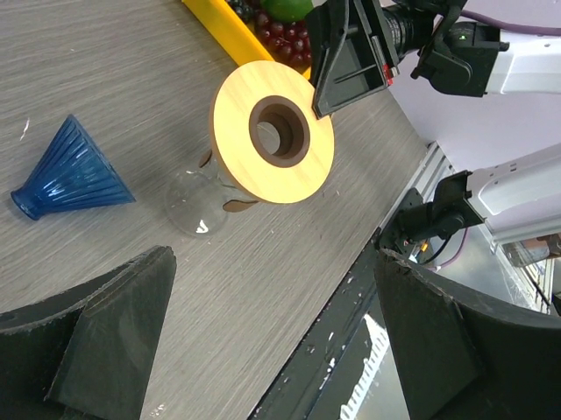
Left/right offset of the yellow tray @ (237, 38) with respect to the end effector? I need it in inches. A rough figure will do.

2 inches to the left.

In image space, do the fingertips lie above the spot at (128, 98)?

No.

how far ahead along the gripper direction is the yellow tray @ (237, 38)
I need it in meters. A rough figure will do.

0.41 meters.

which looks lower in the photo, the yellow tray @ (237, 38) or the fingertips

The fingertips.

